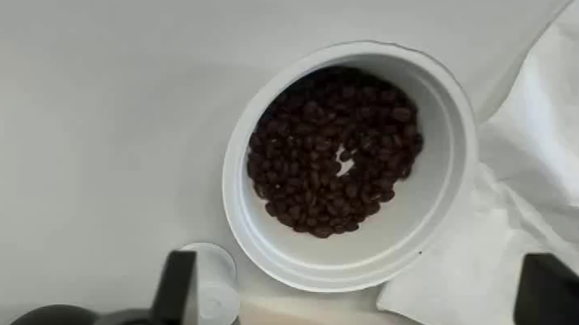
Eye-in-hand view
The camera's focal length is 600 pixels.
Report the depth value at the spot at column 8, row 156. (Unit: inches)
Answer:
13.5 in
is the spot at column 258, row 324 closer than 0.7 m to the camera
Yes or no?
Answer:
yes
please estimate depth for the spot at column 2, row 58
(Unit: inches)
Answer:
12.8 in
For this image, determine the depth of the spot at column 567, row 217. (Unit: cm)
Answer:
45.3 cm
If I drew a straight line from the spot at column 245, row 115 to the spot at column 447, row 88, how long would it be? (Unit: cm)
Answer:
11.6 cm
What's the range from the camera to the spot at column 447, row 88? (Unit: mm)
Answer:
349 mm
